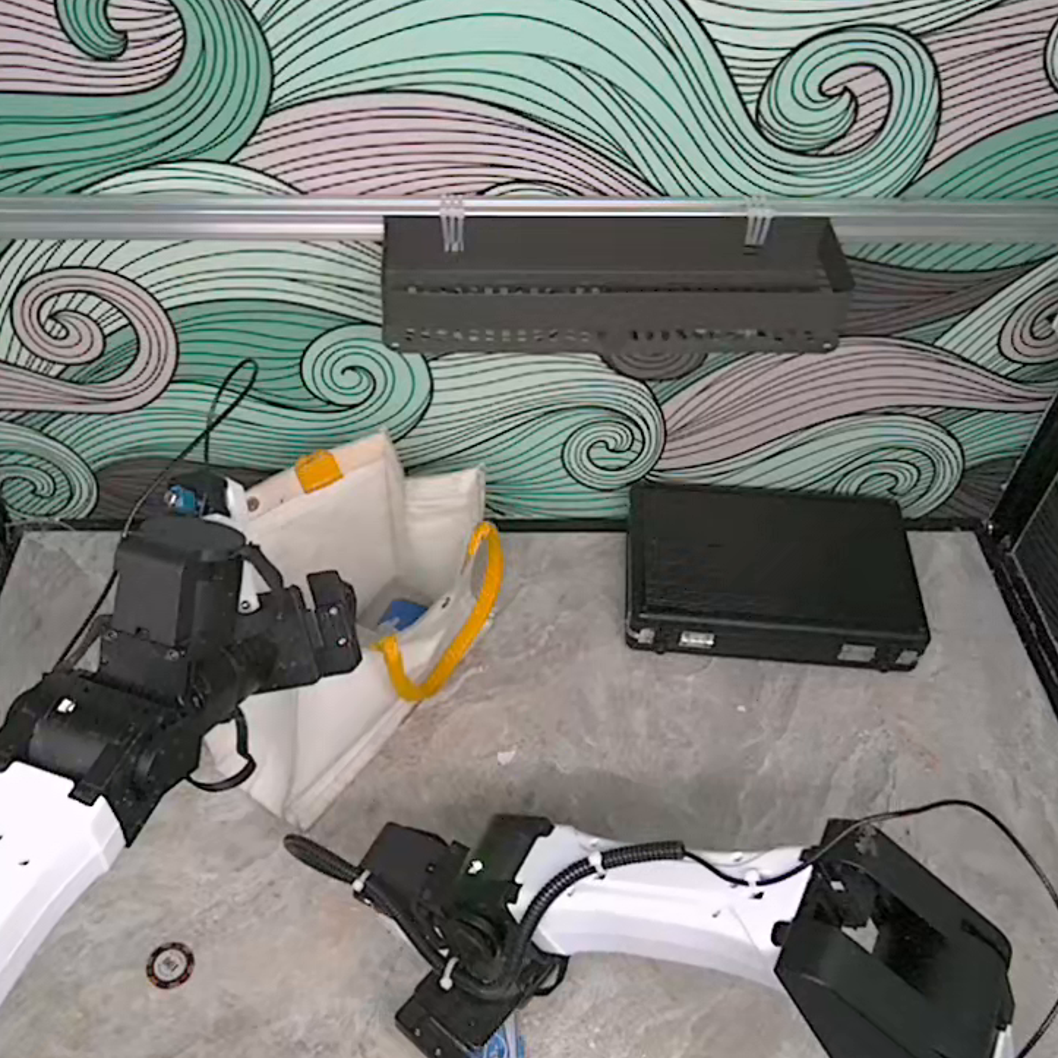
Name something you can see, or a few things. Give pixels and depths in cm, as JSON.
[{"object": "black poker chip", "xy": [171, 965], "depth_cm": 90.0}, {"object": "black ribbed hard case", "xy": [706, 549], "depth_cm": 113.1}]
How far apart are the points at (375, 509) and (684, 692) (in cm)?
36.6
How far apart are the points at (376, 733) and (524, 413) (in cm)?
39.1
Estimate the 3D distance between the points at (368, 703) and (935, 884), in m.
0.533
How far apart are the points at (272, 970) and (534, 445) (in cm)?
62.9
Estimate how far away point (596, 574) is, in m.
1.196
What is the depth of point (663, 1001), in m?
0.882
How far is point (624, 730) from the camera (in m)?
1.057
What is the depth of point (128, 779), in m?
0.512
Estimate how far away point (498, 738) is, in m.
1.051
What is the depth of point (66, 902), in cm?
49.7
